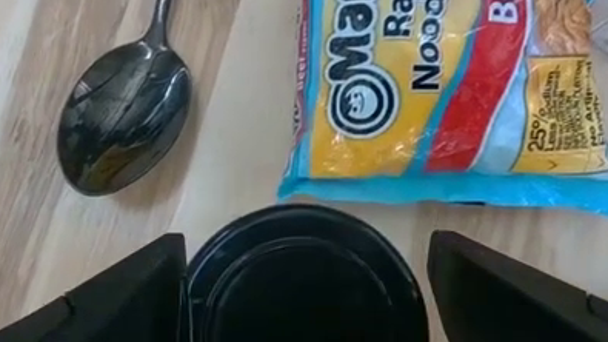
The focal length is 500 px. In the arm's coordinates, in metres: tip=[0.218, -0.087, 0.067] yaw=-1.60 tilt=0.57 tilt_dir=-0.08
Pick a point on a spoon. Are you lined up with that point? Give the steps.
Spoon: pixel (123, 116)
Going straight down, the gripper lands at: (315, 255)
Gap right in the image ~ -0.056 m
Gap up in the image ~ 0.047 m
Image right, in the arm's axes = (cos(yaw), sin(yaw)) = (cos(-1.60), sin(-1.60)) = (-0.029, -1.000)
Image up, in the arm's axes = (-sin(yaw), cos(yaw)) = (1.000, -0.029)
Move = gap right * image right + gap up * image up = -0.056 * (-0.029, -1.000) + 0.047 * (1.000, -0.029) = (0.049, 0.055) m
New position = tip + move = (0.218, -0.087) + (0.049, 0.055) = (0.267, -0.032) m
Length of the move = sqrt(0.049**2 + 0.055**2) = 0.074 m
Lined up (within 0.02 m)? 0.074 >= 0.02, so no
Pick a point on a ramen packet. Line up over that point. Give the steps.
Ramen packet: pixel (448, 103)
Going straight down, the gripper lands at: (315, 255)
Gap right in the image ~ 0.047 m
Gap up in the image ~ 0.048 m
Image right, in the arm's axes = (cos(yaw), sin(yaw)) = (cos(-1.60), sin(-1.60)) = (-0.029, -1.000)
Image up, in the arm's axes = (-sin(yaw), cos(yaw)) = (1.000, -0.029)
Move = gap right * image right + gap up * image up = 0.047 * (-0.029, -1.000) + 0.048 * (1.000, -0.029) = (0.047, -0.048) m
New position = tip + move = (0.218, -0.087) + (0.047, -0.048) = (0.265, -0.135) m
Length of the move = sqrt(0.047**2 + (-0.048)**2) = 0.067 m
Lined up to begin with (within 0.02 m)? 0.067 >= 0.02, so no
